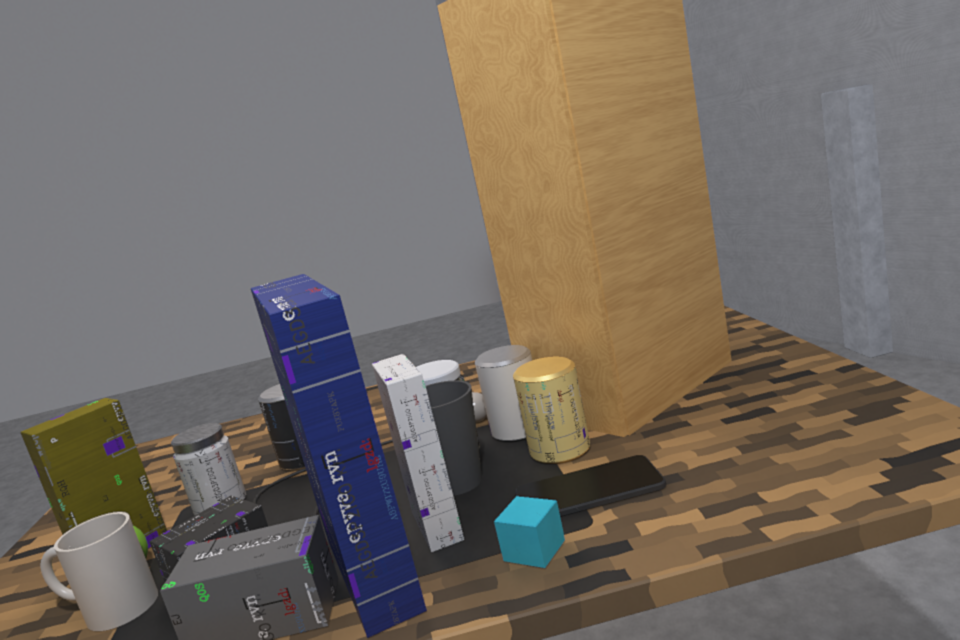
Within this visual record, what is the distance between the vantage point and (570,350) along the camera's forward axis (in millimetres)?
860

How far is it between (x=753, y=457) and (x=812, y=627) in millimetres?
1088

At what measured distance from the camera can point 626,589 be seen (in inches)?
22.68

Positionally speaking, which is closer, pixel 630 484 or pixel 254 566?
pixel 254 566

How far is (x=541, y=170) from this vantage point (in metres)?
0.799

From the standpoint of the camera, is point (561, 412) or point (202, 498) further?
point (202, 498)

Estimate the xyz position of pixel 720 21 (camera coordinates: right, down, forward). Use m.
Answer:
(1.086, -1.348, 3.123)

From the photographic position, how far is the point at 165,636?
64.9 centimetres

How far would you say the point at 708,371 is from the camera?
3.141ft

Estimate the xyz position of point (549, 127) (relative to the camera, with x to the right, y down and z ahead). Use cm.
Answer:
(7.7, -21.4, 77.0)

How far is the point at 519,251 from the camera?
34.19 inches

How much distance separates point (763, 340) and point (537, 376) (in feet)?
1.483

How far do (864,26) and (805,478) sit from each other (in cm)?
253.0

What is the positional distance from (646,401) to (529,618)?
366mm

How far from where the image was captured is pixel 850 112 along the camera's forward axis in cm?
262.3

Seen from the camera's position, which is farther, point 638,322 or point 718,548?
point 638,322

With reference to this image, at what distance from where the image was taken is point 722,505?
65.8 centimetres
